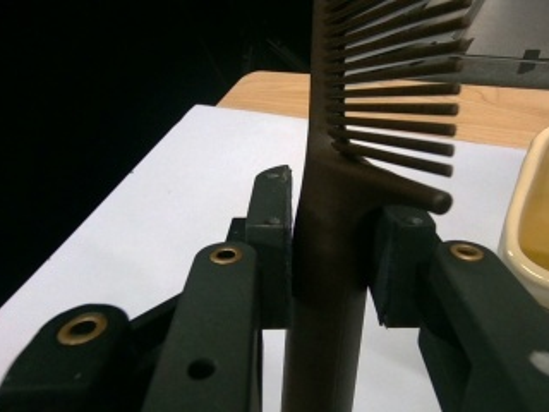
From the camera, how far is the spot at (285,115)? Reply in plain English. Its depth is about 439 millimetres.
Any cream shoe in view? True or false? False
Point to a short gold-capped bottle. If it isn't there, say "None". None
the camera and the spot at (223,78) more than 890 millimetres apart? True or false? True
